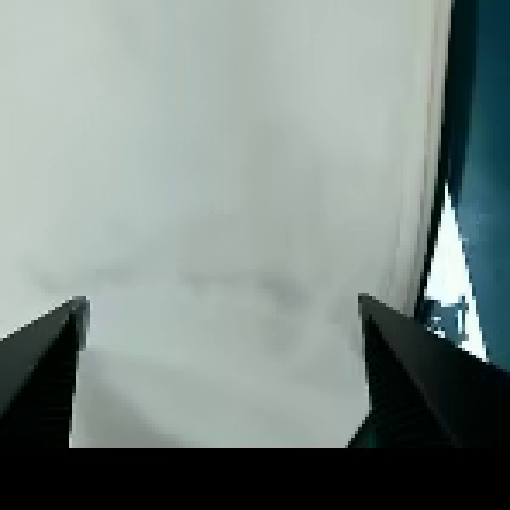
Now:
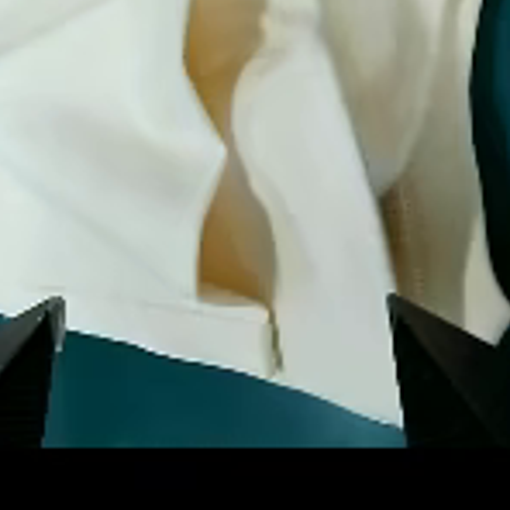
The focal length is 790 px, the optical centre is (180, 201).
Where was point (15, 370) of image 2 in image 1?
on the gripper
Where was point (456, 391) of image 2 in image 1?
on the gripper
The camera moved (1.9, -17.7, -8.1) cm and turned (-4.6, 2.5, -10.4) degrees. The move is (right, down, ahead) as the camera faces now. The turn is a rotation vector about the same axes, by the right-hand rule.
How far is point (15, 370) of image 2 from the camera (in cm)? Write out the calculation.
Same point in image 1: it moves with the camera, so can't triangulate
Depth by eye ~ 14.0 cm
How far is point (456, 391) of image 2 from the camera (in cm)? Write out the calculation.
Same point in image 1: it moves with the camera, so can't triangulate
Depth by eye ~ 12.8 cm
